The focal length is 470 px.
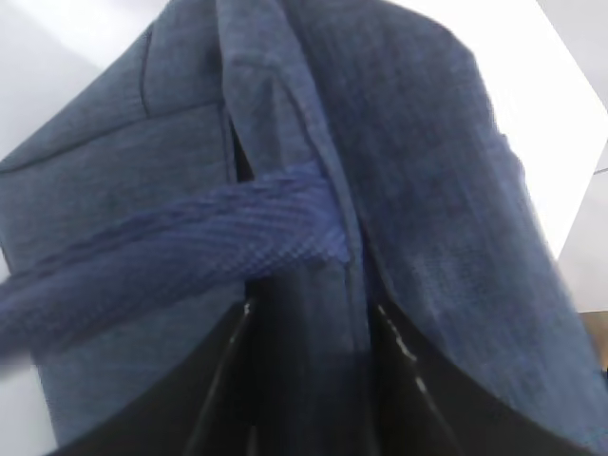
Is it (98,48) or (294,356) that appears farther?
(98,48)

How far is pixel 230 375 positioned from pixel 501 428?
0.150ft

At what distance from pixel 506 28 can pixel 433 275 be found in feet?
1.389

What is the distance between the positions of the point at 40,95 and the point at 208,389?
0.628 feet

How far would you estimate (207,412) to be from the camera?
0.071 m

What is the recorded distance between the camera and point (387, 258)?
11.7cm

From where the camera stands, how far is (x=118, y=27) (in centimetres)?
24.0

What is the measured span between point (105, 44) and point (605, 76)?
0.623 metres

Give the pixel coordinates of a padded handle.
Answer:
[191, 247]

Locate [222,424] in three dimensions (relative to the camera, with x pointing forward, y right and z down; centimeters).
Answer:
(7.9, -1.4, 3.5)

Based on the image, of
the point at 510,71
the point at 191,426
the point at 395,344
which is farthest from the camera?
the point at 510,71

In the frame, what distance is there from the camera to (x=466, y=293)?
0.116m

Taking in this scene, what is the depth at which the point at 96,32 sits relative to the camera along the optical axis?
23.4cm

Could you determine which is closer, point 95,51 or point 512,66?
point 95,51

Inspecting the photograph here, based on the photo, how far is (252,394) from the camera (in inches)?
4.22

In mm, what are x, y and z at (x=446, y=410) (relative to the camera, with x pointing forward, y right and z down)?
(71, 21, 30)

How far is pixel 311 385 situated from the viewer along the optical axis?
0.106m

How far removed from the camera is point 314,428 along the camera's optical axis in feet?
0.345
